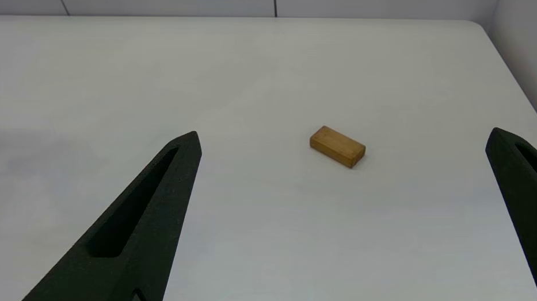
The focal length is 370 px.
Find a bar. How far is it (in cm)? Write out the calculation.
Pixel: (338, 146)
Edges: (313, 133), (360, 159)
Size in pixels = sqrt((360 - 313)**2 + (159 - 133)**2) = 54 px
Real size ~ 6.4 cm
Distance = focal length * real size / size in pixels = 370 * 6.4 / 54 = 43.9 cm
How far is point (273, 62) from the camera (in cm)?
60.1
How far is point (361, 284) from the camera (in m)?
0.322
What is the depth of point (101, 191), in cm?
40.0
